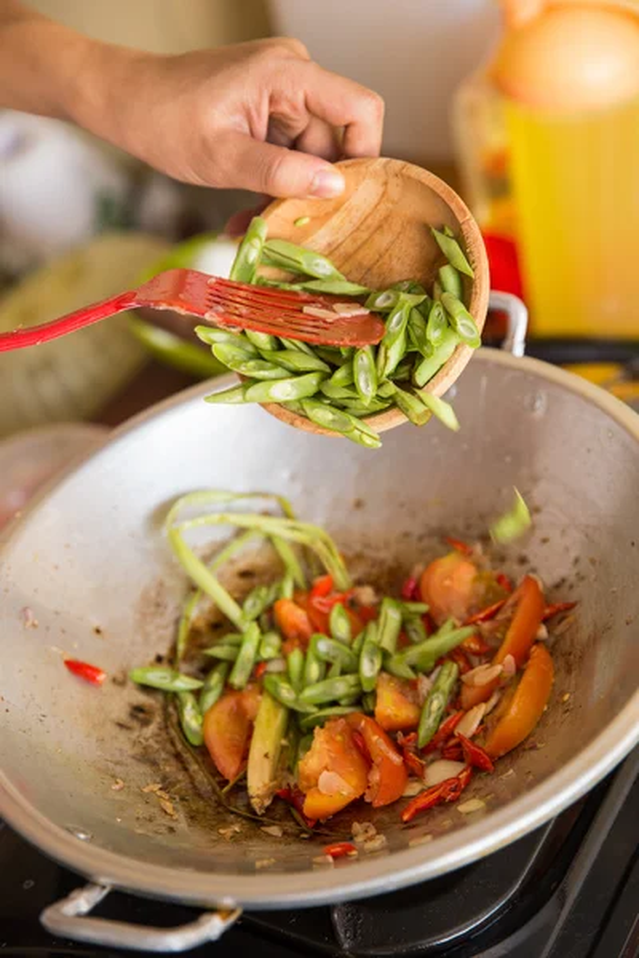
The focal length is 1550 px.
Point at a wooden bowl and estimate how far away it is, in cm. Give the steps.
Location: (387, 246)
Opposite edges: (371, 160), (403, 422)
Apparent size = √((403 − 371)² + (422 − 160)²) = 264 px
True size ≈ 12.1 cm
Depth = focal length × true size / apparent size = 1550 × 12.1 / 264 = 71.0 cm
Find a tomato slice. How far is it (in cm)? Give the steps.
Location: (513, 636)
Opposite edges: (467, 709), (539, 585)
Apparent size = √((539 − 467)² + (709 − 585)²) = 143 px
True size ≈ 6.5 cm
Depth = focal length × true size / apparent size = 1550 × 6.5 / 143 = 70.5 cm
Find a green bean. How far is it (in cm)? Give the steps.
Location: (436, 703)
Opposite edges: (419, 746), (452, 663)
Apparent size = √((452 − 419)² + (746 − 663)²) = 89 px
True size ≈ 4.0 cm
Depth = focal length × true size / apparent size = 1550 × 4.0 / 89 = 69.7 cm
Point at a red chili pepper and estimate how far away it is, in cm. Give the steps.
Location: (438, 794)
Opposite edges: (401, 816), (472, 773)
Apparent size = √((472 − 401)² + (816 − 773)²) = 83 px
True size ≈ 3.5 cm
Depth = focal length × true size / apparent size = 1550 × 3.5 / 83 = 65.4 cm
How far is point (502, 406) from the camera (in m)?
0.741
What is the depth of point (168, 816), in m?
0.668
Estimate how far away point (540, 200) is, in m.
0.905
